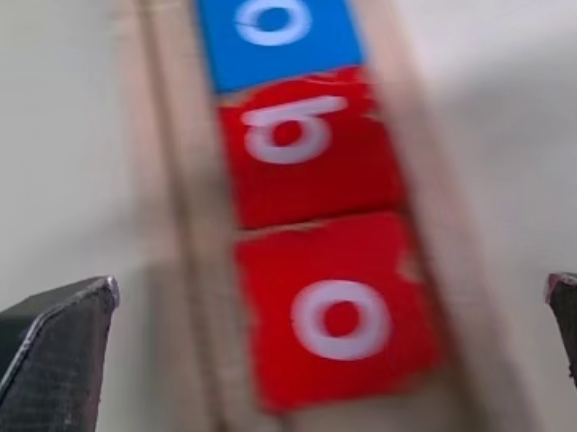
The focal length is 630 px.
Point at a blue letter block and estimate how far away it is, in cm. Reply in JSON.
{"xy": [276, 19], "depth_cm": 13.0}
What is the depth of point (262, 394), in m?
0.11
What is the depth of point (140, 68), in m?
0.14
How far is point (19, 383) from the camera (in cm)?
6.6
